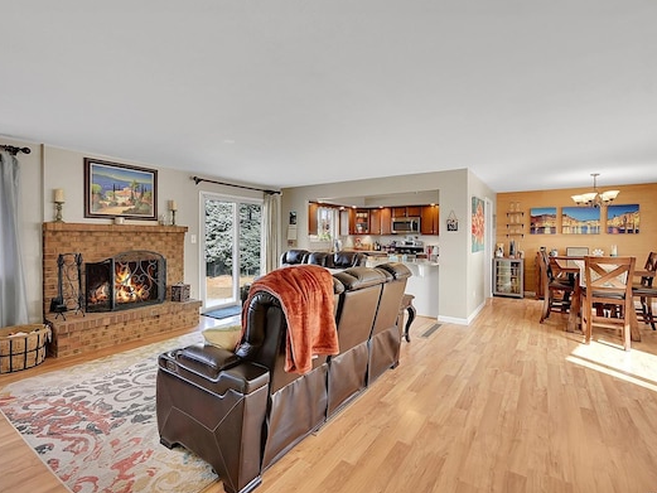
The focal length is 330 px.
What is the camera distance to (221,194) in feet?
20.0

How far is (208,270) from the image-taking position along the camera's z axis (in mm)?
6041

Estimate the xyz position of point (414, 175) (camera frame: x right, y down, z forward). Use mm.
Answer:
(1443, -1196, 5624)

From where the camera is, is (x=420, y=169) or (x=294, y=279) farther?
(x=420, y=169)

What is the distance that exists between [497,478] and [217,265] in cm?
533

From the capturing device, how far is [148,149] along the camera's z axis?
4093mm

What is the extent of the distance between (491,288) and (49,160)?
8264 millimetres

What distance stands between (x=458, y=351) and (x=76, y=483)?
12.1 feet

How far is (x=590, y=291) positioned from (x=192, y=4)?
533 centimetres

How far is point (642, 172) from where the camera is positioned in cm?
535

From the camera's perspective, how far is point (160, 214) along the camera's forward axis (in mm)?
5141

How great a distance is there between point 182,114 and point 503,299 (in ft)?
23.8

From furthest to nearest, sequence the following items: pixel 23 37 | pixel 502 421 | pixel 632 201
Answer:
pixel 632 201 → pixel 502 421 → pixel 23 37

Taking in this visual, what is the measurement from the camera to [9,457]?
81.7 inches

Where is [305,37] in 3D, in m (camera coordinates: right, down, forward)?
(-0.12, -1.12, 1.76)

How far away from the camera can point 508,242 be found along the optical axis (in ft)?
25.6

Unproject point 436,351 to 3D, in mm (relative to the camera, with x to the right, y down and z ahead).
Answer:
(1302, 1258, 4048)

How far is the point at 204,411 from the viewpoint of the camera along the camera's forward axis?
1.88m

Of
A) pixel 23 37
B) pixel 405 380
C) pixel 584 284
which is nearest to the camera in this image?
pixel 23 37

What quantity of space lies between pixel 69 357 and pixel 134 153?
2.54 meters

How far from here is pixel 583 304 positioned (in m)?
4.84

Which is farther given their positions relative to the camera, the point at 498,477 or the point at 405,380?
the point at 405,380

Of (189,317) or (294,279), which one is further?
(189,317)
